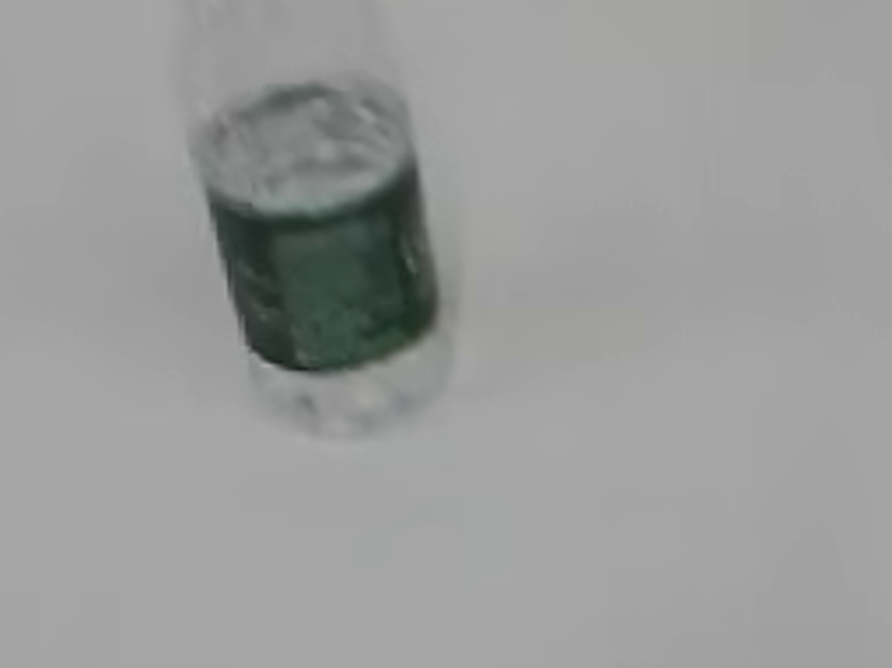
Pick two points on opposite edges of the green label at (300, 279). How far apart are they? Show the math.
True size ≈ 5.4 cm
Edges: (231, 291), (428, 259)
Apparent size = √((428 - 231)² + (291 - 259)²) = 200 px
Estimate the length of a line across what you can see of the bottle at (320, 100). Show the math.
True size ≈ 5.5 cm
Edges: (190, 133), (397, 82)
Apparent size = √((397 - 190)² + (133 - 82)²) = 213 px
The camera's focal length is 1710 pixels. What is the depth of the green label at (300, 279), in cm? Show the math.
Distance from the camera = focal length × true size / apparent size = 1710 × 5.4 / 200 = 46.2 cm
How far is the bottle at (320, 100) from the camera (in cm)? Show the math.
Distance from the camera = focal length × true size / apparent size = 1710 × 5.5 / 213 = 44.2 cm
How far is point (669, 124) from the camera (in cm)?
59.0
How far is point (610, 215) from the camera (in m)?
0.56
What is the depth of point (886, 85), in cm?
59.7
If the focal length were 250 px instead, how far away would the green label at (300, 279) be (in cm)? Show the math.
Distance from the camera = focal length × true size / apparent size = 250 × 5.4 / 200 = 6.8 cm
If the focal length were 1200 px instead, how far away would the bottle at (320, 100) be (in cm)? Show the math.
Distance from the camera = focal length × true size / apparent size = 1200 × 5.5 / 213 = 31.0 cm
